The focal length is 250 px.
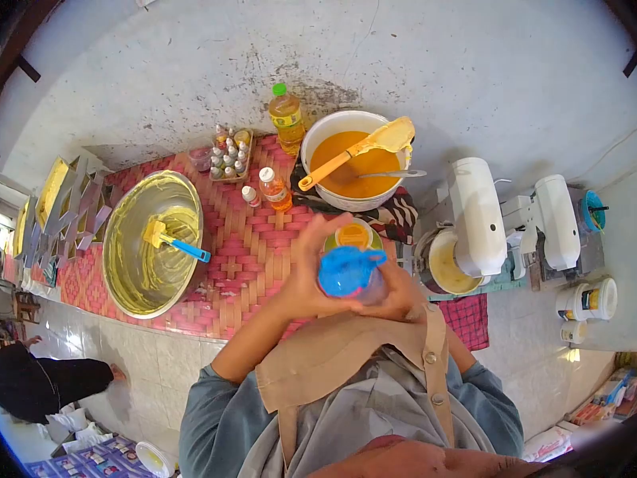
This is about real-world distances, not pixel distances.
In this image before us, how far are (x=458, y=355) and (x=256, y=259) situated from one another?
0.512m

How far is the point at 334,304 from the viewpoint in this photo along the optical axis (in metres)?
0.279

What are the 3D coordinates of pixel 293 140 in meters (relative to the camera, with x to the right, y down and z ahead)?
(-0.066, -0.265, 0.618)

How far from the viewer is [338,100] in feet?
1.877

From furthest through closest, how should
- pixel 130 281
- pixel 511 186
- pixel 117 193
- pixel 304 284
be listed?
1. pixel 511 186
2. pixel 117 193
3. pixel 130 281
4. pixel 304 284

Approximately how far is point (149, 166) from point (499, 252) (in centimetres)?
128.5

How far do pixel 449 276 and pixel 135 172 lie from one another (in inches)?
55.22

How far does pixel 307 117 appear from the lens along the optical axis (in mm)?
629

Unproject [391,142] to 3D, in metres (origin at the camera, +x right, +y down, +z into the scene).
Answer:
(0.169, -0.224, 0.518)

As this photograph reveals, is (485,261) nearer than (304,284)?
No

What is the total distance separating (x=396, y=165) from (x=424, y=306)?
426 millimetres

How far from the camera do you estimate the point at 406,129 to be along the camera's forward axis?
0.523 metres

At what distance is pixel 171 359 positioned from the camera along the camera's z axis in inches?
50.81

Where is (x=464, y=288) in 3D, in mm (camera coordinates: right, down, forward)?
(571, 195, 823)

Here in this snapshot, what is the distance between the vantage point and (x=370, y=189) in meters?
0.605

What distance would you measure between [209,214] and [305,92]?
426 millimetres

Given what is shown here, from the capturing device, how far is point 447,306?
1.192 m

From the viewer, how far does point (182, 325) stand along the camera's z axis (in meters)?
0.593

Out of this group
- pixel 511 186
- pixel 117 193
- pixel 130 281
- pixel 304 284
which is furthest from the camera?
pixel 511 186

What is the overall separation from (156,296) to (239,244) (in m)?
0.316

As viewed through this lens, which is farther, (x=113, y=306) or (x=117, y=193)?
(x=117, y=193)

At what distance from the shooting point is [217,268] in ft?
2.034

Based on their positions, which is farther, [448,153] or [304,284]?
[448,153]
